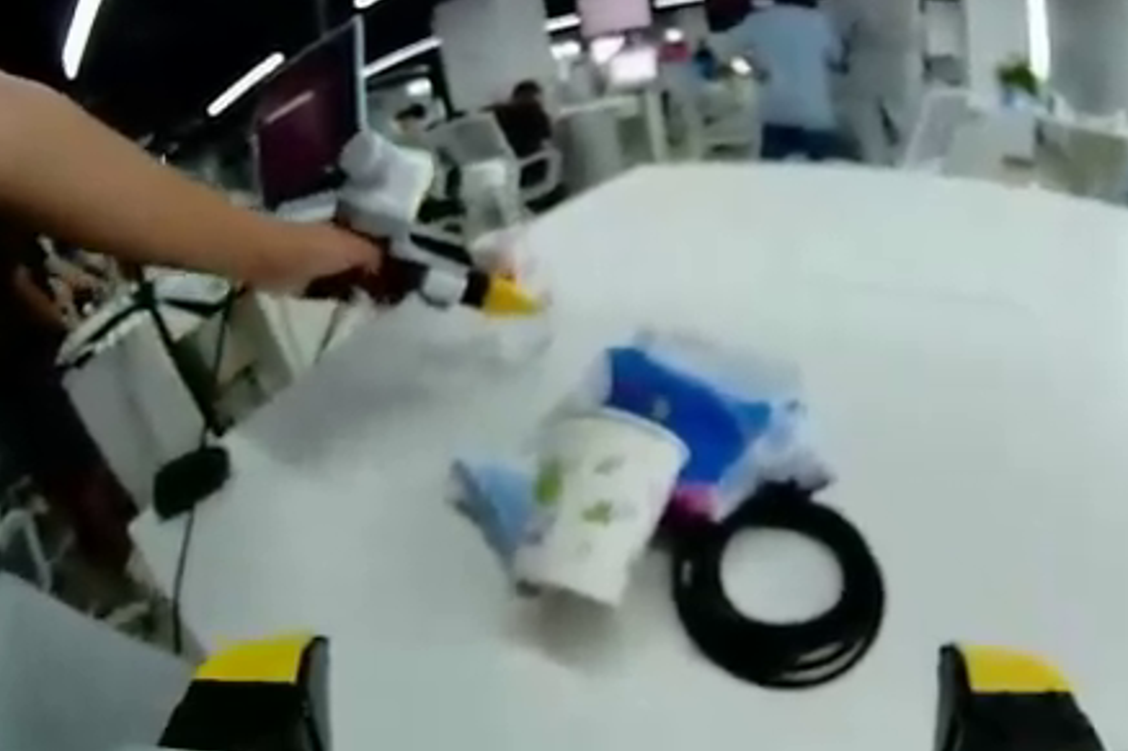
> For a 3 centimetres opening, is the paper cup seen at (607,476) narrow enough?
No.
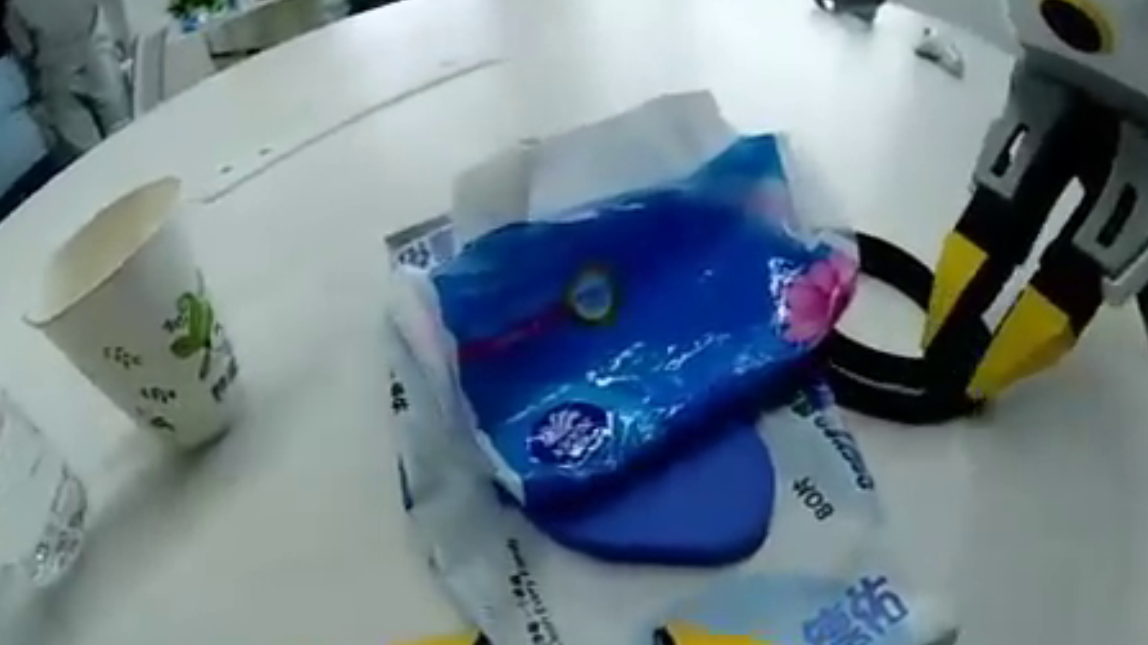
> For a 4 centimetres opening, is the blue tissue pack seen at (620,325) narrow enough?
No.
